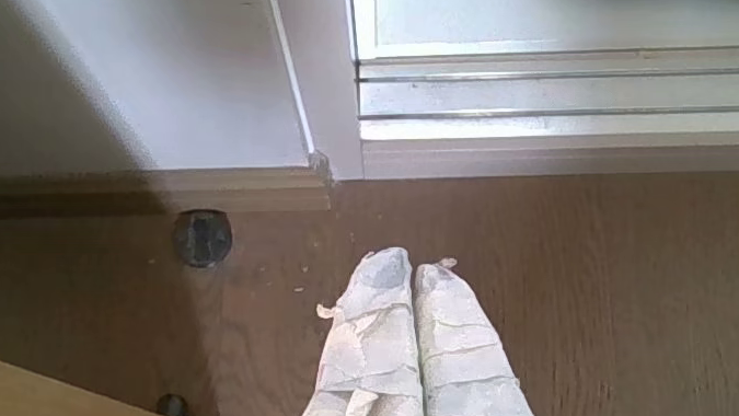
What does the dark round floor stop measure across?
6.3 cm.
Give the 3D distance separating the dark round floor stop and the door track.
50.2 cm.
